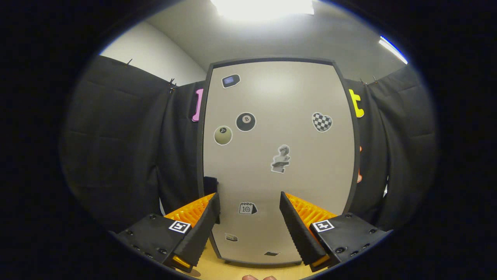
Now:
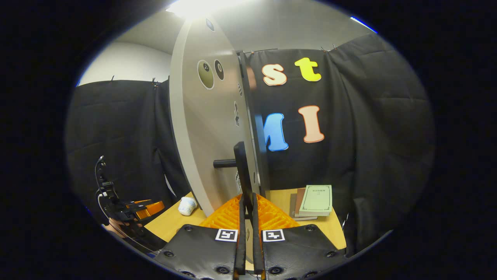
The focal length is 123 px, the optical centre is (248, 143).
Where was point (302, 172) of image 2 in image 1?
hidden
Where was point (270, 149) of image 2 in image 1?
hidden
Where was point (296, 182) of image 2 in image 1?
hidden
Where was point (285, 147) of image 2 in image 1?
hidden
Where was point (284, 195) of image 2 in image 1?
hidden
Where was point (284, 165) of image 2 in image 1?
hidden
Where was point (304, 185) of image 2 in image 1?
hidden
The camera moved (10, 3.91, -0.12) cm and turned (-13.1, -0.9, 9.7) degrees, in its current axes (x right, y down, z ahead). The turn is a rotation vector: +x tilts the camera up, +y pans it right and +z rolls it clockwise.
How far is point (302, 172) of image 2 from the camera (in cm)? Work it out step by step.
Match in image 1: hidden, so can't triangulate
Depth ≈ 89.3 cm
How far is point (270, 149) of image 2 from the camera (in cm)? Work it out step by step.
Match in image 1: hidden, so can't triangulate
Depth ≈ 91.7 cm
